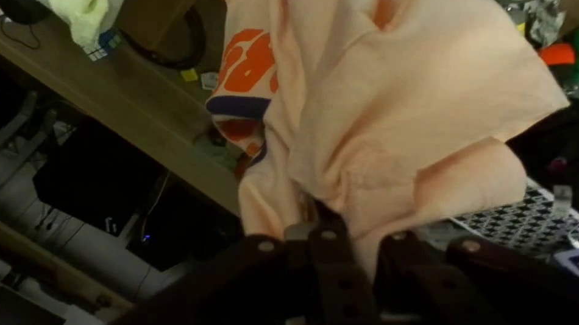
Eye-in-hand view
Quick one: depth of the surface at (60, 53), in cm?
Its depth is about 107.9 centimetres.

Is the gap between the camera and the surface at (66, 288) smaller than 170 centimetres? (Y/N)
N

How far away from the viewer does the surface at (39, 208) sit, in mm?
It's 2708 millimetres away.

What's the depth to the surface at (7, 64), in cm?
Somewhere near 234.9 centimetres.

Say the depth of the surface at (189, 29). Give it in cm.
I'd estimate 89.0 centimetres.

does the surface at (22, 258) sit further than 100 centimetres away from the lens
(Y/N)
Y

